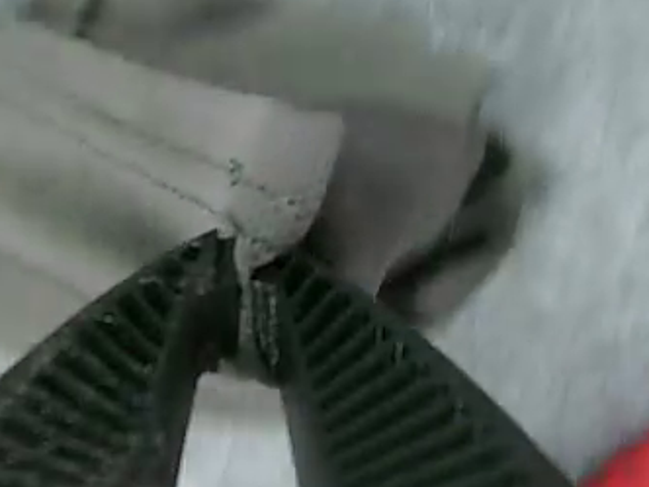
For point <257, 433> versus point <374, 73>, closer to the camera is point <374, 73>.
Judging by eye, point <593, 42> is 0.249 meters from the camera.
The image puts point <464, 98> at a depth of 0.242 meters.
The segment joining point <464, 98> and point <648, 69> has a length of 0.055 meters.
